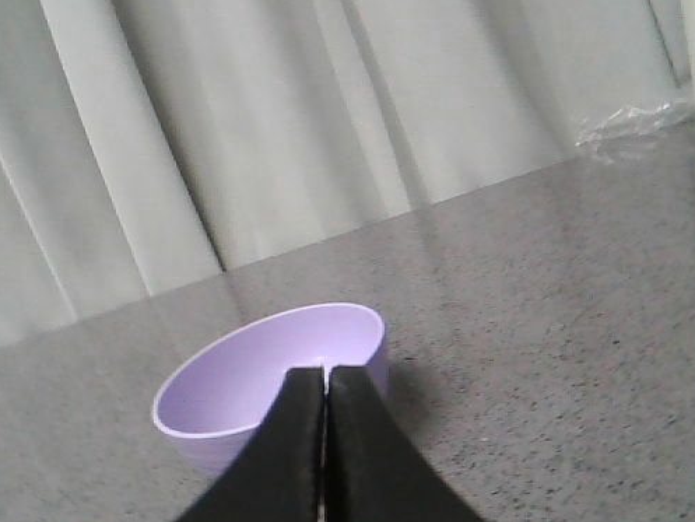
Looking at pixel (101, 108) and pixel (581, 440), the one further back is pixel (101, 108).
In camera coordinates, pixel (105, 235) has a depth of 32.0 inches.
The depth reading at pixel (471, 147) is 31.4 inches.
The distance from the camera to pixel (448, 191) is 31.9 inches.
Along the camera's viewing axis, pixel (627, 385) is 14.1 inches out.
